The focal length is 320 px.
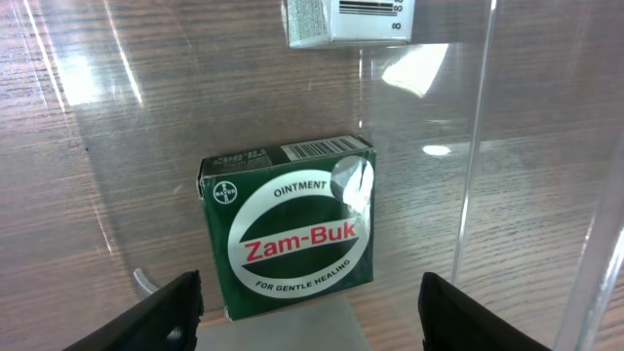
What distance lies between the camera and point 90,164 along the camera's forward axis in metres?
0.12

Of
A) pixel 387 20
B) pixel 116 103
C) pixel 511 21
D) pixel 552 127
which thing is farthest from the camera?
pixel 552 127

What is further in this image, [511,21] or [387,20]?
[511,21]

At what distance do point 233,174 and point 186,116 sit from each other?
0.04 metres

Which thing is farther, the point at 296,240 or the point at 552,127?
the point at 552,127

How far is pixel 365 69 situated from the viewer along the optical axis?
0.14 m

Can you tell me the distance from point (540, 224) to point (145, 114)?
223 millimetres

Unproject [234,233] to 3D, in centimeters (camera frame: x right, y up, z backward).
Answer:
(-2.8, -2.0, -11.1)

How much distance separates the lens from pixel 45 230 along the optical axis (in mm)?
125

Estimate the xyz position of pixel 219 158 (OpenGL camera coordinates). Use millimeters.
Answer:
(-37, 7, -127)

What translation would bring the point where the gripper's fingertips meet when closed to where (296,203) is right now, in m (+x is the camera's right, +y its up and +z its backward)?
(-0.005, 0.024, -0.018)

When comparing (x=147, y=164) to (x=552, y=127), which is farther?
(x=552, y=127)

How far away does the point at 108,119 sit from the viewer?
4.63 inches

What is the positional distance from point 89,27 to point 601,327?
37.7 cm

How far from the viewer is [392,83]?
0.459 ft

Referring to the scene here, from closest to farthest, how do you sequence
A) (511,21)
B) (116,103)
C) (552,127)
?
(116,103) < (511,21) < (552,127)

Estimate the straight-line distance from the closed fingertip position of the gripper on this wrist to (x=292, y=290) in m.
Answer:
0.03

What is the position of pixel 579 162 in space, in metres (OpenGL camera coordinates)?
(0.156, 0.008, -0.184)

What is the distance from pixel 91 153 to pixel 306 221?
0.284 ft

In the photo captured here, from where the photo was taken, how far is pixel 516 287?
20.7 centimetres

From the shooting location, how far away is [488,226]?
183 mm

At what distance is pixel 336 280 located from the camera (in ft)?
0.42

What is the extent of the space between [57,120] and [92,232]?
46 millimetres

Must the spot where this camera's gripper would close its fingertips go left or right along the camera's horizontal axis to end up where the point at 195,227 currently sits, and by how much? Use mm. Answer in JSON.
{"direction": "left", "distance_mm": 51}

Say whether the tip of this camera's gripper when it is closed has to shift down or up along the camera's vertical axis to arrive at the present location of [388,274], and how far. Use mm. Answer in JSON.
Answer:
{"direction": "down", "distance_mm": 21}

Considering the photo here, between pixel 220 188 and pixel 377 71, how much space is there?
83 millimetres

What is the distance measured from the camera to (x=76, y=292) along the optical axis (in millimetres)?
137
